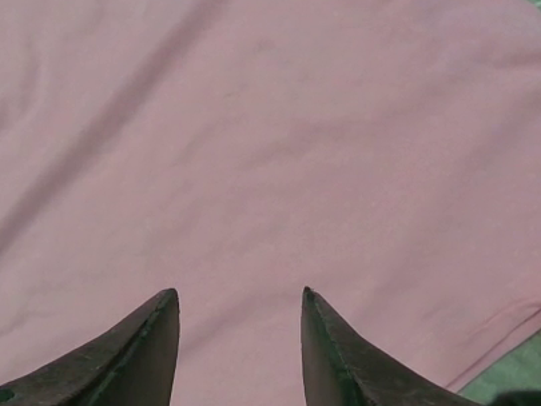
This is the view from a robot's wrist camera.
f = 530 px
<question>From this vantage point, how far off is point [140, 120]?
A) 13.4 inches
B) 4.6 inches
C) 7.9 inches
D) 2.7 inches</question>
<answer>A</answer>
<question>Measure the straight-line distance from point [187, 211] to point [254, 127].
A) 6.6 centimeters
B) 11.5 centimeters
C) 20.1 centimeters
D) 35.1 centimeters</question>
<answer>A</answer>
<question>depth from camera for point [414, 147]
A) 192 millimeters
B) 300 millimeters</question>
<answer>B</answer>
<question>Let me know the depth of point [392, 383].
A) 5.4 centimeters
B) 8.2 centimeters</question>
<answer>B</answer>
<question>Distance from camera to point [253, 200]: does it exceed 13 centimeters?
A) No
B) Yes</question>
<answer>B</answer>
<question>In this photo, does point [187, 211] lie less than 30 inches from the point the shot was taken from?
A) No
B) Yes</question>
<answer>B</answer>
